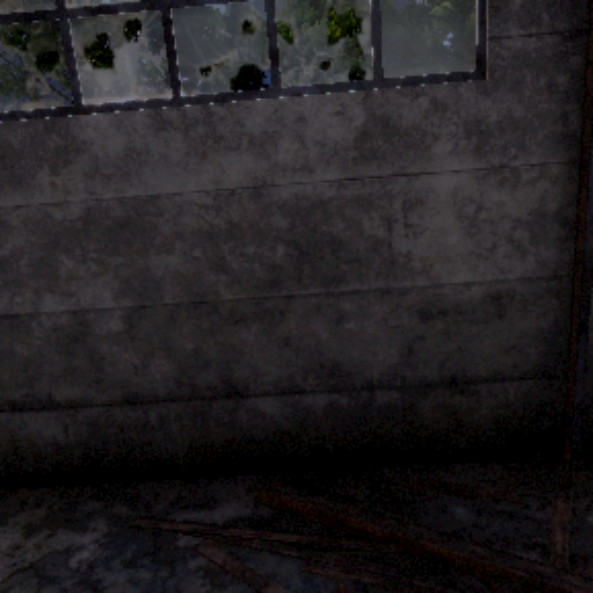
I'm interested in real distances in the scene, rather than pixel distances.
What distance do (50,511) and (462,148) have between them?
6723mm

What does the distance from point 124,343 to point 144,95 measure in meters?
23.5

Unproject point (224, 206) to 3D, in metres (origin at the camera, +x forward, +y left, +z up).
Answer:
(7.49, 0.83, 1.05)

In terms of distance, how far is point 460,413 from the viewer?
8429 millimetres

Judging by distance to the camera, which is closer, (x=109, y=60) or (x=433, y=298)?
(x=433, y=298)

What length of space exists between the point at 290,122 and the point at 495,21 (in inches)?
93.0

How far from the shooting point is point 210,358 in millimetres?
8171

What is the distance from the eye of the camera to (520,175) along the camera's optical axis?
24.1ft

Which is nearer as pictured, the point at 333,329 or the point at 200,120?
the point at 200,120

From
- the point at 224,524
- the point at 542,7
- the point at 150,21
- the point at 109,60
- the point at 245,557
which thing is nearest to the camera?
the point at 542,7

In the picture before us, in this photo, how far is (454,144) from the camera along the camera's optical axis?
7229mm

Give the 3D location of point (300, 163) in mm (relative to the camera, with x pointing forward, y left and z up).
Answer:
(7307, -39, 1503)

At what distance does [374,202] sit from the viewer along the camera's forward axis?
746 cm

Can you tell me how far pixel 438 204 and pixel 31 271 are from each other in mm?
4845

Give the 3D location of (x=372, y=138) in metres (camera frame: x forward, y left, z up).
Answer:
(7.21, -0.83, 1.75)

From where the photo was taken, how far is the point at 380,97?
23.1 feet

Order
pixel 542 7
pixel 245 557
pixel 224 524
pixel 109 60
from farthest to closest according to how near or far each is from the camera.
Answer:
pixel 109 60 → pixel 224 524 → pixel 245 557 → pixel 542 7

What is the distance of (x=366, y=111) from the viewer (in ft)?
23.3

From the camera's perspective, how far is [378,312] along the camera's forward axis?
7.95m

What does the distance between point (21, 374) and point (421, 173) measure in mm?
5503

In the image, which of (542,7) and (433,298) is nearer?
(542,7)

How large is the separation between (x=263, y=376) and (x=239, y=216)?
2.07 meters

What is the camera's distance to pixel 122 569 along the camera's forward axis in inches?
290
